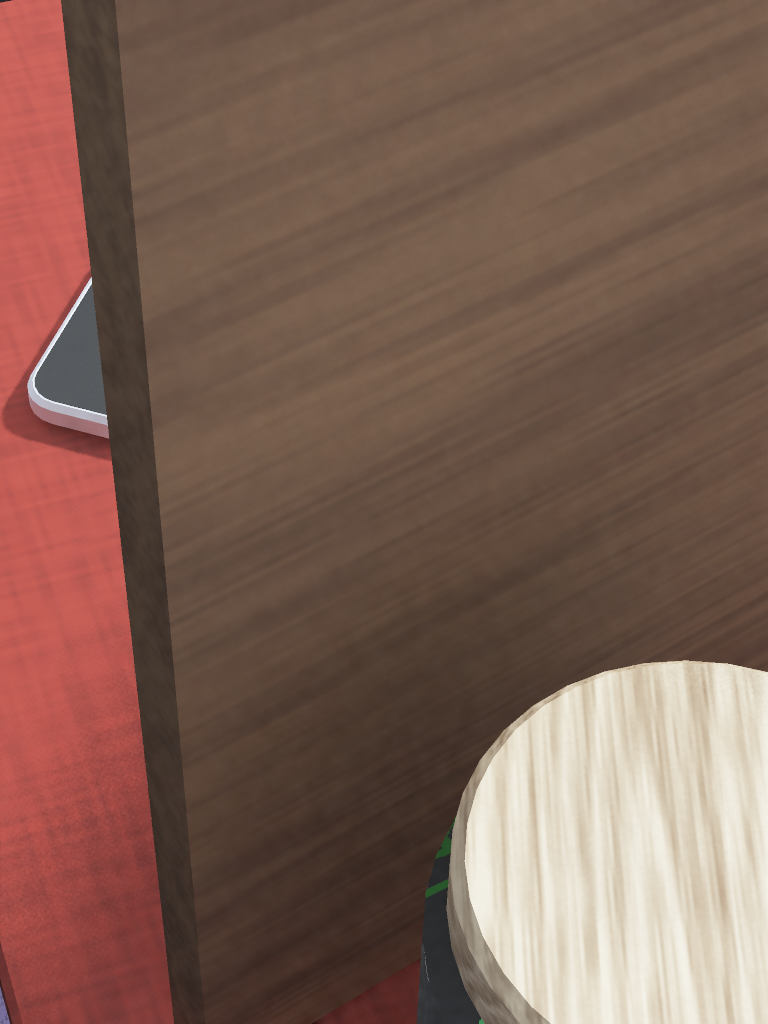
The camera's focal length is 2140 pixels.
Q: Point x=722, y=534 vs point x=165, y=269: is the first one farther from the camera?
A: Yes
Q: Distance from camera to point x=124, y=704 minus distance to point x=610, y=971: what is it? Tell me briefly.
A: Around 211 millimetres deeper.
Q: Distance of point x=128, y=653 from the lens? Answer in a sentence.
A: Its depth is about 510 millimetres.
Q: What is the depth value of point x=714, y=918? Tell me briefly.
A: 295 millimetres.
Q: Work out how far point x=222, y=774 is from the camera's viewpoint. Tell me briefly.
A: Looks like 358 millimetres.
